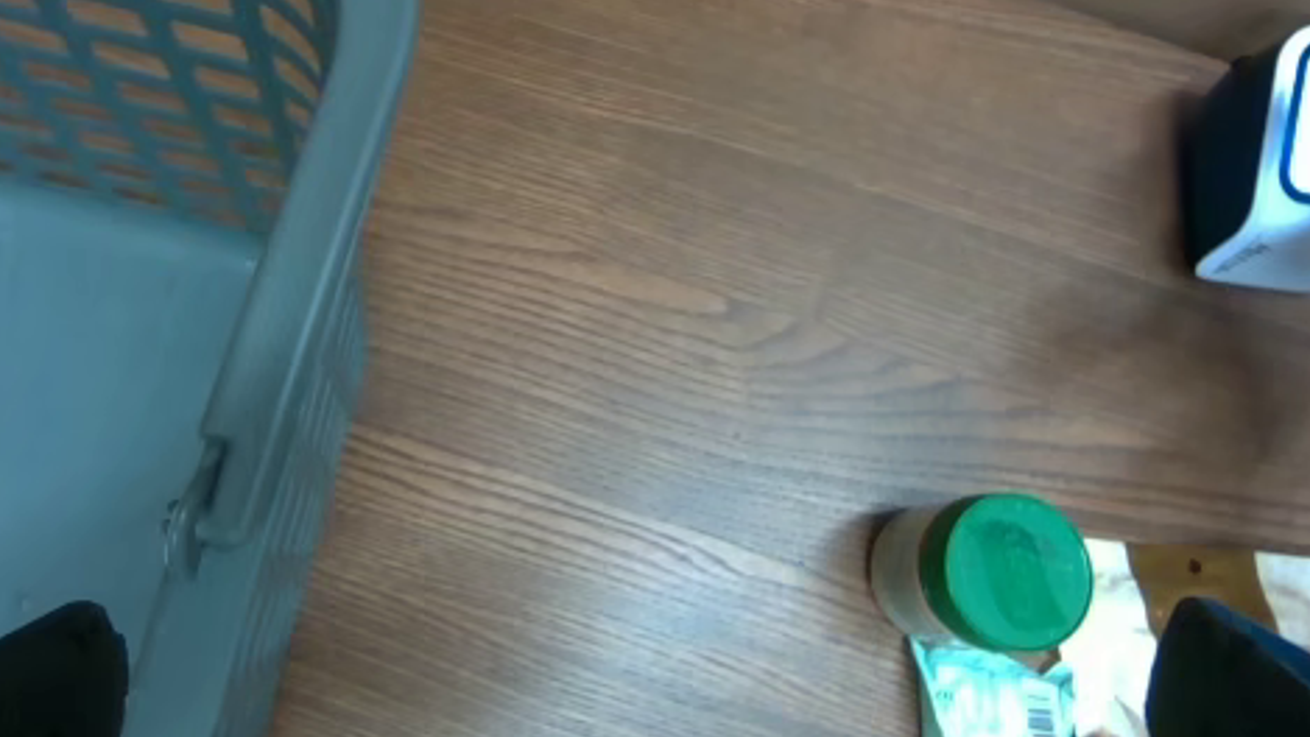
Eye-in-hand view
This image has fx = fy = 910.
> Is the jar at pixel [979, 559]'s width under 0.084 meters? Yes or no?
Yes
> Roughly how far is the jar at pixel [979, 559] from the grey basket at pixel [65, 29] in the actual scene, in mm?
approx 390 millimeters
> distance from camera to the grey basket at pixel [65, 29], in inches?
I'd estimate 11 inches.
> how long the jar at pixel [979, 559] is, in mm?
Looks like 97 millimeters.
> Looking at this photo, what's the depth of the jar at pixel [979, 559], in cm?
38 centimeters.
